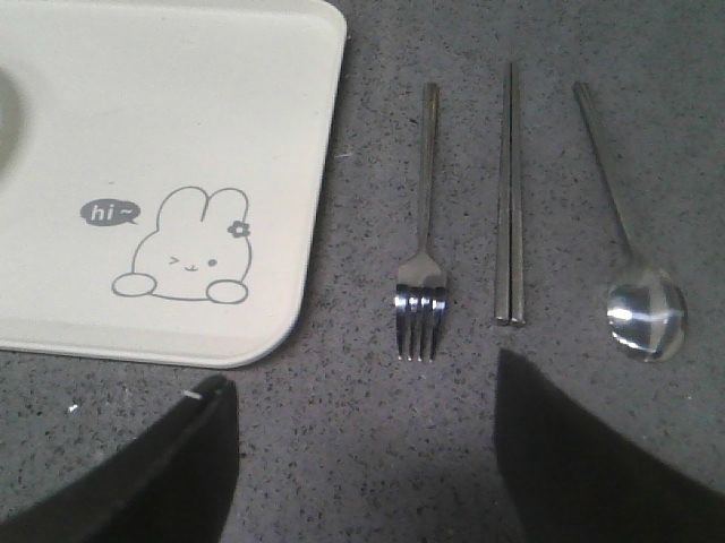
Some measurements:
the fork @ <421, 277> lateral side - right
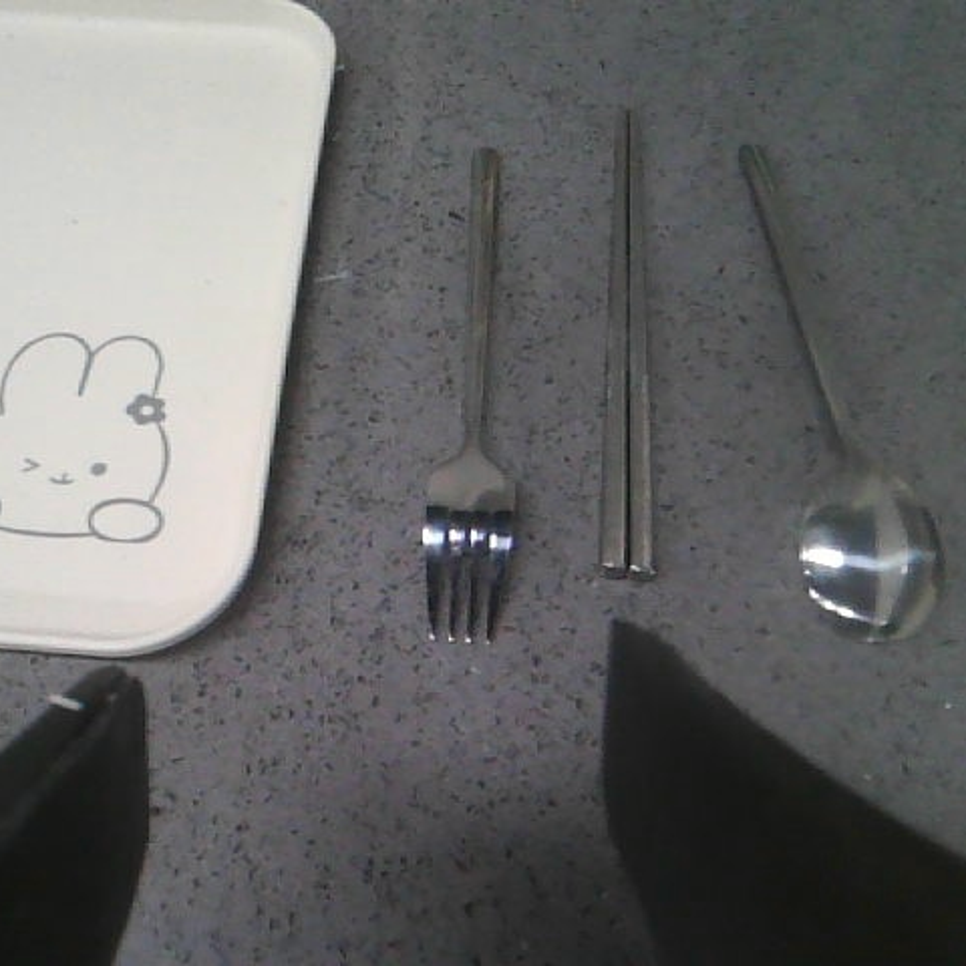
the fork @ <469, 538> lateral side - right
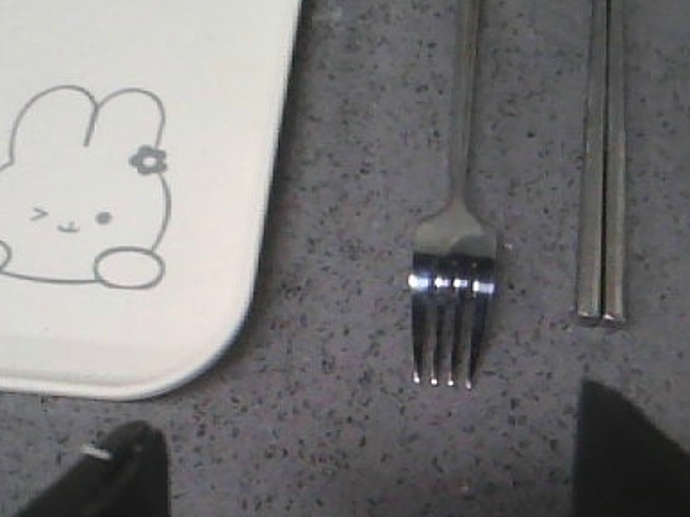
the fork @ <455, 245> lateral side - right
